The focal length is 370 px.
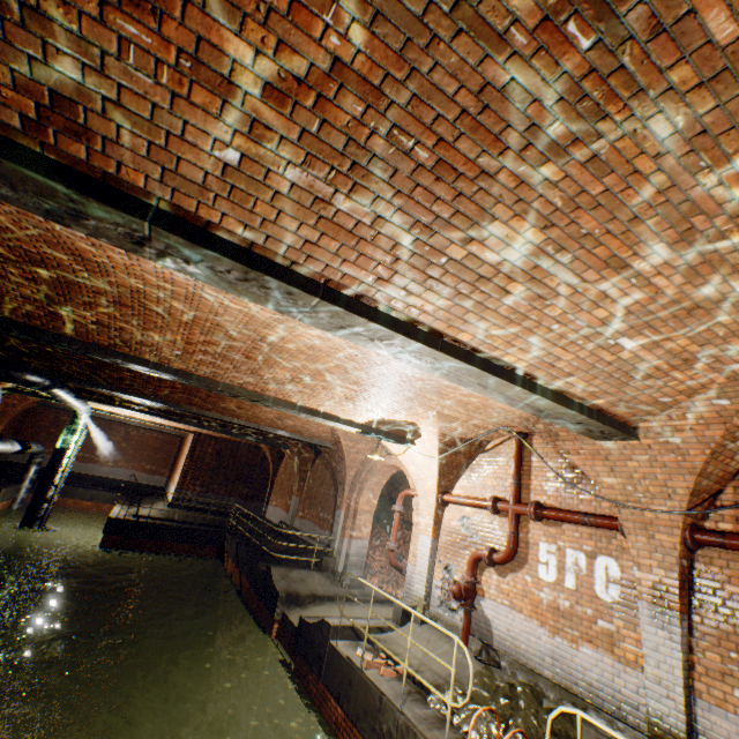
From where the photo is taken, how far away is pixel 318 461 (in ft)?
56.0

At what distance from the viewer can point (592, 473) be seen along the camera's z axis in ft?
19.0

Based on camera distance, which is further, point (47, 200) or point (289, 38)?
point (47, 200)

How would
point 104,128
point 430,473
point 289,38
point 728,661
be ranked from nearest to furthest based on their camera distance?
1. point 289,38
2. point 104,128
3. point 728,661
4. point 430,473

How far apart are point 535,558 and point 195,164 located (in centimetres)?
779

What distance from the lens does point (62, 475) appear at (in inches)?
669

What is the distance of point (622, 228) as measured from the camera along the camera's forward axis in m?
2.31

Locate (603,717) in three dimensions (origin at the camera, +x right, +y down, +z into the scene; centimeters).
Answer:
(328, 488, 518)

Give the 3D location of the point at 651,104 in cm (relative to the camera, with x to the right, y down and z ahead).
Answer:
(127, -119, 166)

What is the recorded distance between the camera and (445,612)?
8.20m

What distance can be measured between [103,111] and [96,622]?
20084mm

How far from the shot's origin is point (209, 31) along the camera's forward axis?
1.65 metres

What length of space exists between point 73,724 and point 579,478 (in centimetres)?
1644

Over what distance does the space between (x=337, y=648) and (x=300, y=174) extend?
8367mm

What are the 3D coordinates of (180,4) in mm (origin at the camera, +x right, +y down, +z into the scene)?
(-805, -1558, 1575)

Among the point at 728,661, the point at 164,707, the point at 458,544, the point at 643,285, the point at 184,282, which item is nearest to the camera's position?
the point at 643,285

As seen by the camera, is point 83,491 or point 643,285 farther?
point 83,491

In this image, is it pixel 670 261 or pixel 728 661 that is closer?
pixel 670 261

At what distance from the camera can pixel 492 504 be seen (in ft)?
25.4

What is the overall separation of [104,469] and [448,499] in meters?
26.9

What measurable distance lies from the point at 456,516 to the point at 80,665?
1555 cm

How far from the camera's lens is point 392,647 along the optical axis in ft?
24.8

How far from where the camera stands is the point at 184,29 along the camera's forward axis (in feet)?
5.41
